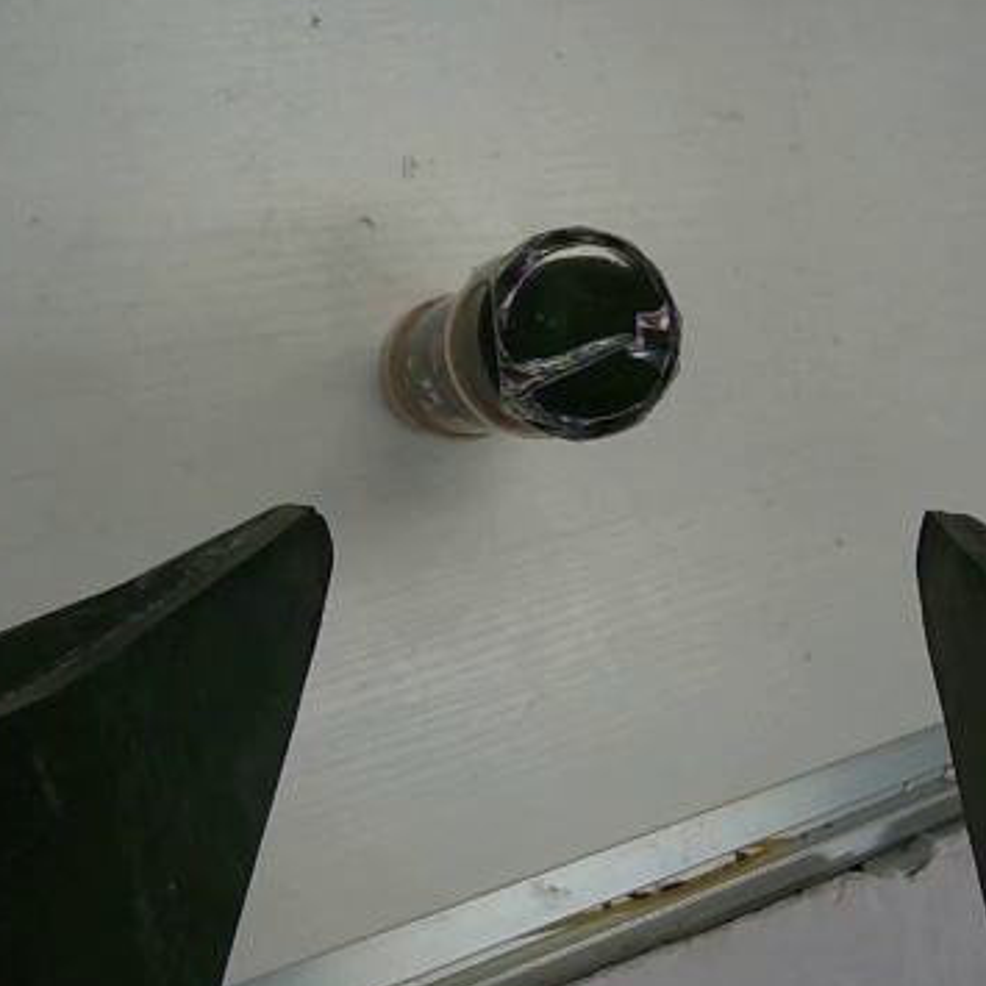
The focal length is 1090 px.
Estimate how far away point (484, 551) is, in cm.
30.6
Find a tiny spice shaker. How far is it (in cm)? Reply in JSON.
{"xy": [556, 337], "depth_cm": 20.6}
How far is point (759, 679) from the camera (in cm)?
34.0
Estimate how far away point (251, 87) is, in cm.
28.5
